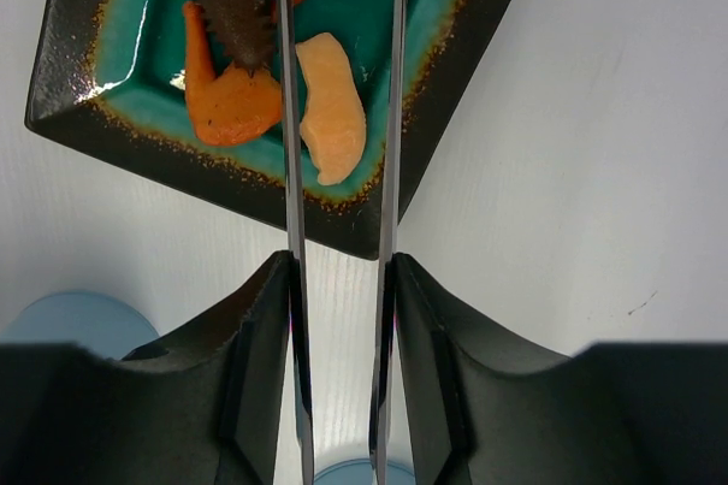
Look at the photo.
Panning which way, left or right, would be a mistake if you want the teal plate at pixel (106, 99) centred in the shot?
right

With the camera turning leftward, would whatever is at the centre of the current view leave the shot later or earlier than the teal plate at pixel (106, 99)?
earlier

